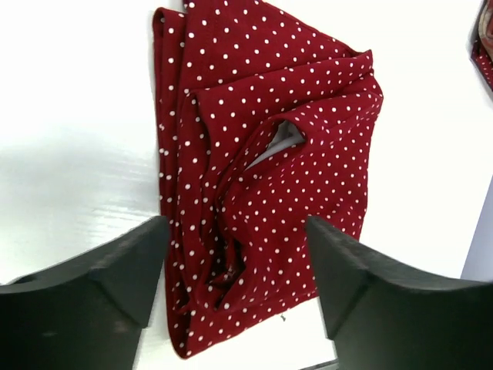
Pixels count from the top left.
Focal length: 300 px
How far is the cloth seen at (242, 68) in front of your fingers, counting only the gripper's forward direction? roughly 119 mm
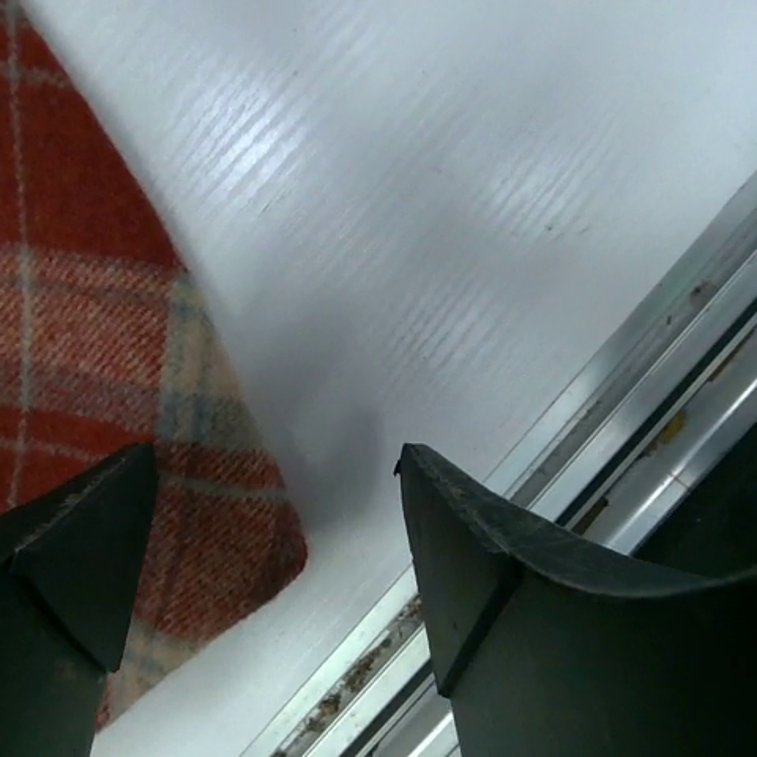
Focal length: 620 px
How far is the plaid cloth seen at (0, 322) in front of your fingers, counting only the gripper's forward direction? roughly 29 mm
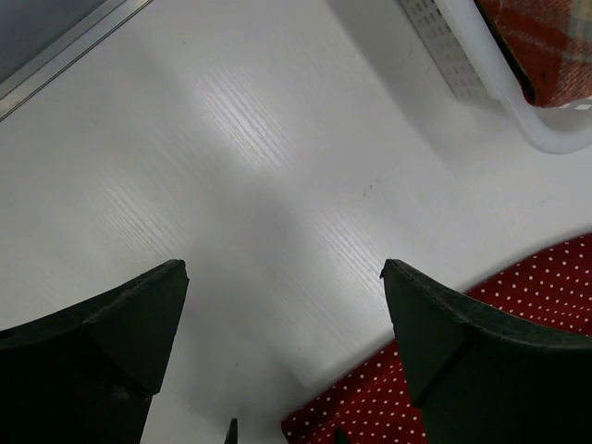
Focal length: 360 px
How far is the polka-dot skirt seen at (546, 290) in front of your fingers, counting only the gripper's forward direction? roughly 85 mm
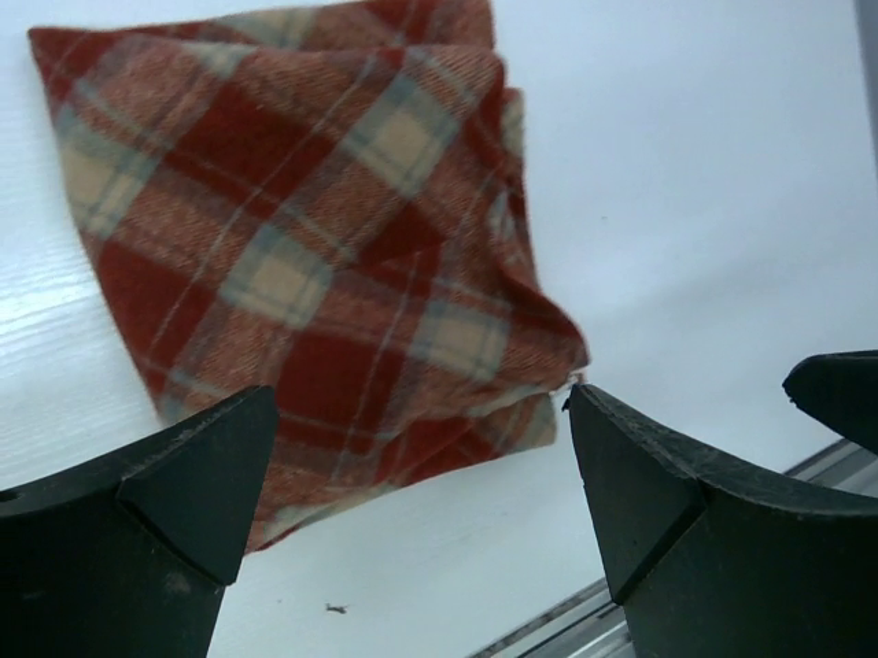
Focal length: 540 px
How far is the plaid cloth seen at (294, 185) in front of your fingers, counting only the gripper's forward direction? roughly 126 mm
